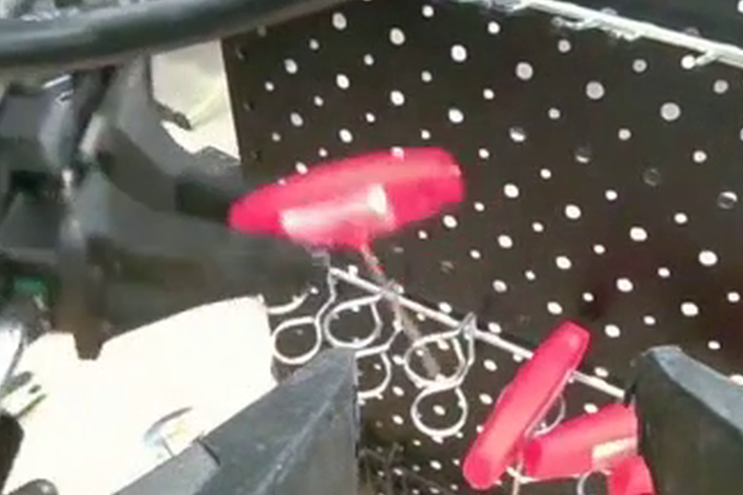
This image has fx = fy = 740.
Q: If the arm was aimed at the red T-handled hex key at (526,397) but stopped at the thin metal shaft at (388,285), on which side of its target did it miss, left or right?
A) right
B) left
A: B
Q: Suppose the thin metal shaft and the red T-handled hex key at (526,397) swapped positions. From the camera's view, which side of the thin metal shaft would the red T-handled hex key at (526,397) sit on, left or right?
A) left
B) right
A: A
